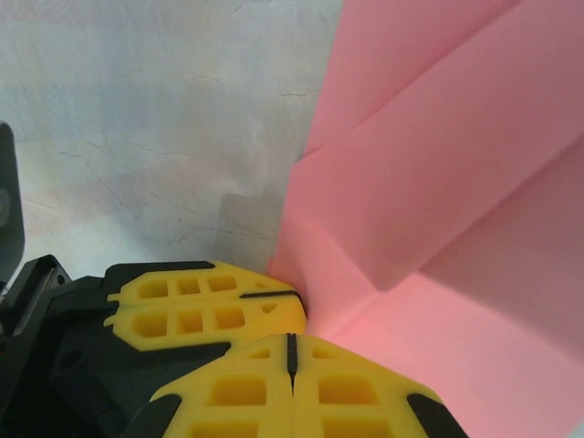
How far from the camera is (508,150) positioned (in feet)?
0.277

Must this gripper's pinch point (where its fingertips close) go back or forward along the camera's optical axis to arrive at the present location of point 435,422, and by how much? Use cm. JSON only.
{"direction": "back", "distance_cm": 3.8}

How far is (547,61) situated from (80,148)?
0.742 ft

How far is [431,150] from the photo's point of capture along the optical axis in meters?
0.095

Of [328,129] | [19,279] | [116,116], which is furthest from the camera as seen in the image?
[116,116]

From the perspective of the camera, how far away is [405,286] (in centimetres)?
11.1

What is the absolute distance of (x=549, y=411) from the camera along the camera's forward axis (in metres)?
0.096

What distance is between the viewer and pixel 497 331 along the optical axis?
0.099m

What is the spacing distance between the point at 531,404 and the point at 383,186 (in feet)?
0.240

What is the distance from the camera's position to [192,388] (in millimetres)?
66

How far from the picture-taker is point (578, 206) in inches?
3.14

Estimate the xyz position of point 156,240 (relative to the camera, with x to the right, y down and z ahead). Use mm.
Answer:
(-70, 11, 192)

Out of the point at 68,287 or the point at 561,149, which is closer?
the point at 561,149

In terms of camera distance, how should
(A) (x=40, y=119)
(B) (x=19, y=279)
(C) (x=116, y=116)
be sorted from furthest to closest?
1. (A) (x=40, y=119)
2. (C) (x=116, y=116)
3. (B) (x=19, y=279)

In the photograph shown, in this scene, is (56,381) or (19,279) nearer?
(56,381)

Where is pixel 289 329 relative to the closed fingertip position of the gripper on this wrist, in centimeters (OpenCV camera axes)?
(-0.1, 0.3, 3.1)

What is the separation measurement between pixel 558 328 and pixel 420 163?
0.054 m

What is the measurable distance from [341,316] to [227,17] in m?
0.111

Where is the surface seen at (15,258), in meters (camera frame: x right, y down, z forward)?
(-0.089, 0.013, 0.116)

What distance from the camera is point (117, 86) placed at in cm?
17.2

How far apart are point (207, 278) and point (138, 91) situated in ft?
0.311

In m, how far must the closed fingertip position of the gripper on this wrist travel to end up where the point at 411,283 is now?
0.043

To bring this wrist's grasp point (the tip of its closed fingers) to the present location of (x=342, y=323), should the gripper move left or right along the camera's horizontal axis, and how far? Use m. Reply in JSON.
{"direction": "right", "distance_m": 0.018}

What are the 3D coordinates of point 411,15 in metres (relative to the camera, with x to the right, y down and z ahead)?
(0.031, -0.051, 0.088)

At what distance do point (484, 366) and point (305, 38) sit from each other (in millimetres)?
110

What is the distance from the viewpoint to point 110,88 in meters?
0.176

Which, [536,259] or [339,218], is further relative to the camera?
[339,218]
